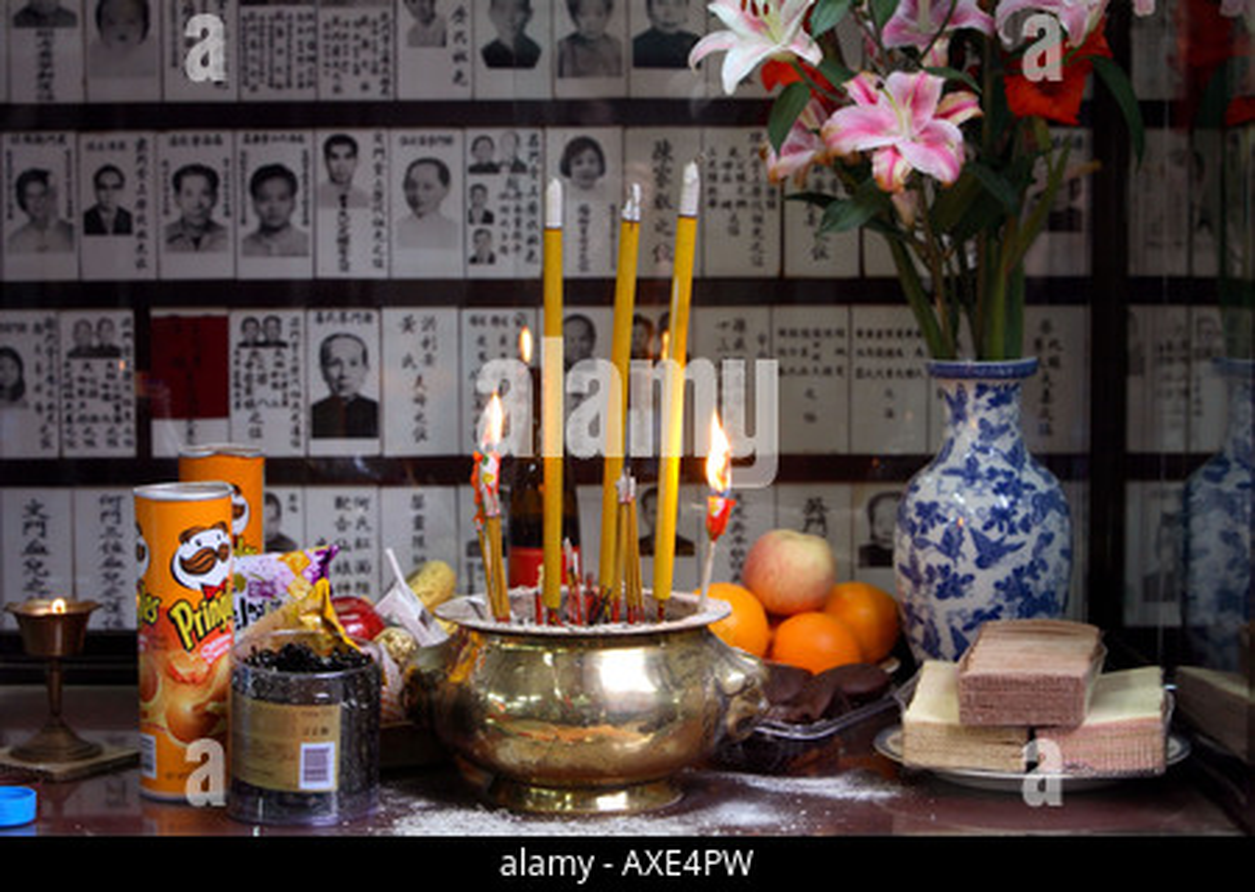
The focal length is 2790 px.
Is the blue and white porcelain vase near (980, 519) small enough across to fit a 0.34m opening? -> Yes.
Is the pringles can near (182, 628) small enough across to fit a 0.1m opening? -> Yes.
